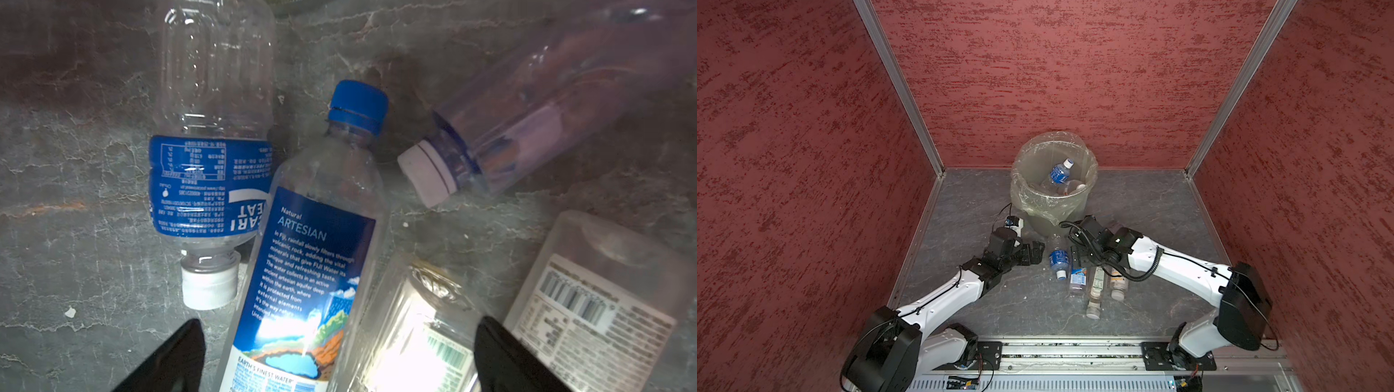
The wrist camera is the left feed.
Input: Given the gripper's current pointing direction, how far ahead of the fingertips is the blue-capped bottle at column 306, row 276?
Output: 0.040 meters
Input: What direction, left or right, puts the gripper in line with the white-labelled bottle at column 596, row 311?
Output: Right
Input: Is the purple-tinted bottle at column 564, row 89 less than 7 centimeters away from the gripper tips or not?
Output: Nope
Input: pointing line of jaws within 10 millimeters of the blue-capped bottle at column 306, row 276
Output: Nope
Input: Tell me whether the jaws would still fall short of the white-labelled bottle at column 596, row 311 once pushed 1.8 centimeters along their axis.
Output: Yep
